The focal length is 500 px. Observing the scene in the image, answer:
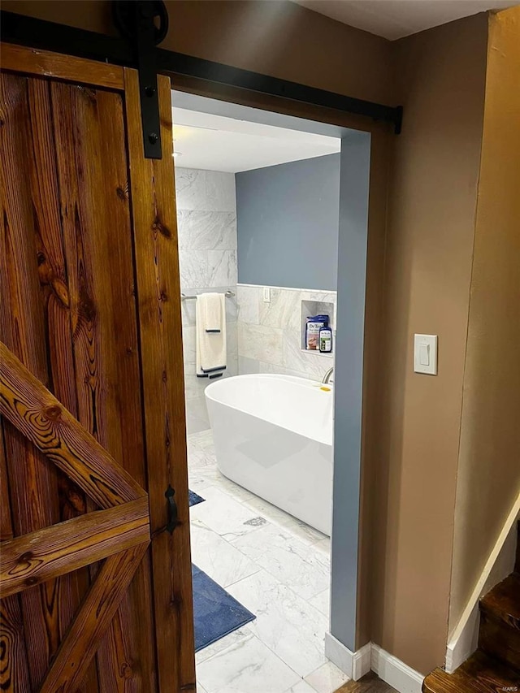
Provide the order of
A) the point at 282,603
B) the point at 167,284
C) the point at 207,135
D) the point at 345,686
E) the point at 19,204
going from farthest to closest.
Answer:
the point at 207,135 > the point at 282,603 > the point at 345,686 > the point at 167,284 > the point at 19,204

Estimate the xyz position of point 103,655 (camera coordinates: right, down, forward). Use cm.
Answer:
(-40, 79, 128)

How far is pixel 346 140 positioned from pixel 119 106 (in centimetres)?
90

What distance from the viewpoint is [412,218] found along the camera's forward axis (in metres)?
1.70

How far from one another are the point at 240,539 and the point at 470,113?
2483 mm

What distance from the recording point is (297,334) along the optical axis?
4156 millimetres

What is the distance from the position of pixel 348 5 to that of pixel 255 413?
3157mm

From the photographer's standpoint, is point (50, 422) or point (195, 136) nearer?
point (50, 422)

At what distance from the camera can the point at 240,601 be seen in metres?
2.46

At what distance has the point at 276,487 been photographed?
3.26m

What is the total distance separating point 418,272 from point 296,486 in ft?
5.95

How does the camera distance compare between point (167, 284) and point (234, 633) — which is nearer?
point (167, 284)

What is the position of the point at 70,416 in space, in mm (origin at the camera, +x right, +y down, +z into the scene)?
(-433, 159, 1144)

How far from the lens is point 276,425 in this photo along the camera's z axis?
3133mm

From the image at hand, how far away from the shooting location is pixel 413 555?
73.0 inches

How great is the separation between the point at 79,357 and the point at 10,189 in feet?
1.24

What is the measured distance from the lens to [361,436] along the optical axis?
1.88m

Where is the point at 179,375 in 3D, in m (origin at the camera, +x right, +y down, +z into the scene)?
(-0.21, 0.08, 1.31)

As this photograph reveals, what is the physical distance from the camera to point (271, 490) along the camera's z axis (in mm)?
3307

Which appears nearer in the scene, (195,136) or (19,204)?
(19,204)

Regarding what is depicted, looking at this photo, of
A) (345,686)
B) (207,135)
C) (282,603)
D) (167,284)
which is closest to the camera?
(167,284)

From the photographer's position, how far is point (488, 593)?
1.86m

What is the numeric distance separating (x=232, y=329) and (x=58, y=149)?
146 inches
